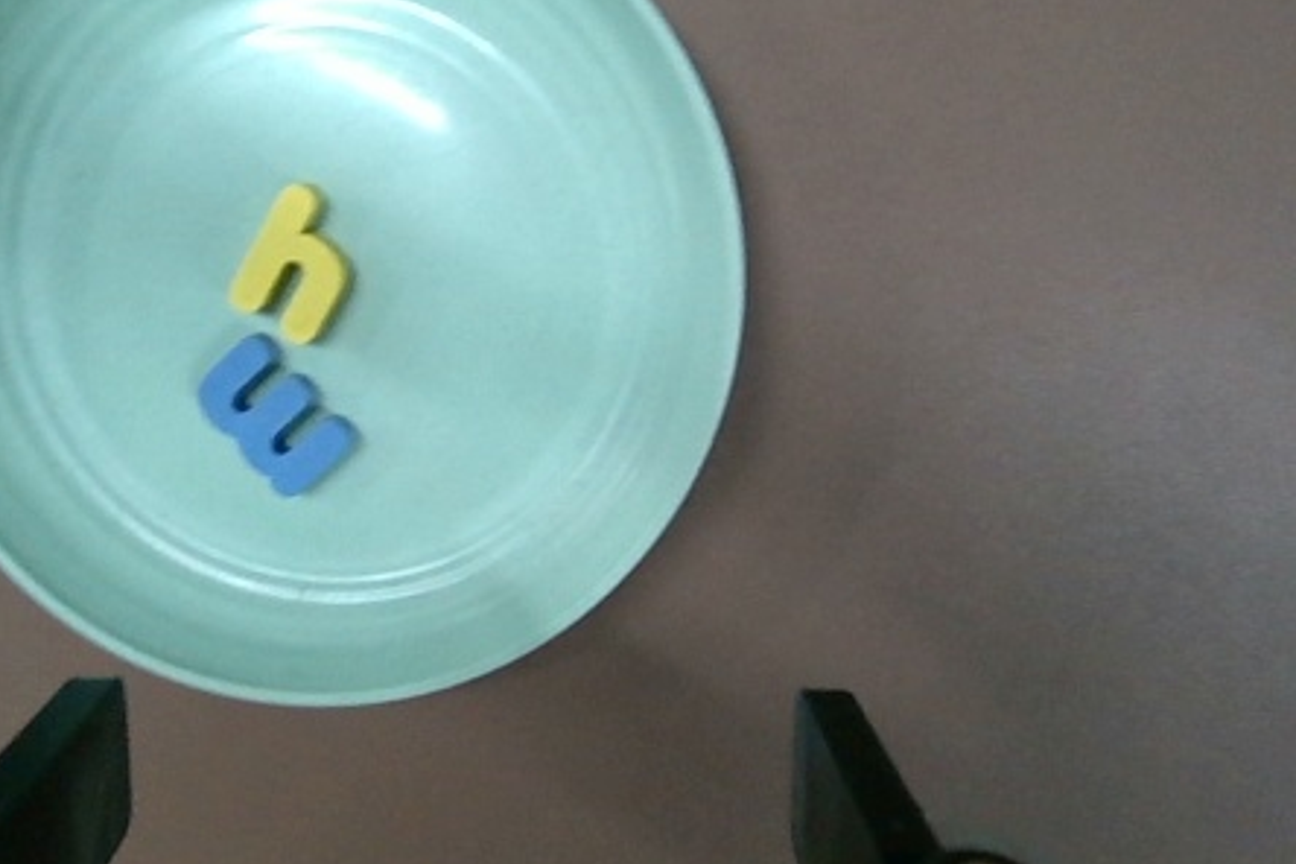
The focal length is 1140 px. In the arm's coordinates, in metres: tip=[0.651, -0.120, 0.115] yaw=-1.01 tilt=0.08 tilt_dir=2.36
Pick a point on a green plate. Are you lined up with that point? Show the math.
Green plate: at (556, 129)
Going straight down, the gripper lands at: (526, 529)
Gap right in the picture ≈ 0.009 m
Gap up in the picture ≈ 0.093 m
Picture right, in the arm's axes = (cos(yaw), sin(yaw)) = (cos(-1.01), sin(-1.01)) = (0.532, -0.847)
Picture up, in the arm's axes = (-sin(yaw), cos(yaw)) = (0.847, 0.532)
Move = gap right × picture right + gap up × picture up = 0.009 × (0.532, -0.847) + 0.093 × (0.847, 0.532) = (0.084, 0.042) m
Goal = tip + move = (0.651, -0.120) + (0.084, 0.042) = (0.735, -0.078) m
Length of the move = √(0.084² + 0.042²) = 0.094 m
Lined up (within 0.02 m)? 0.094 ≥ 0.02, so no
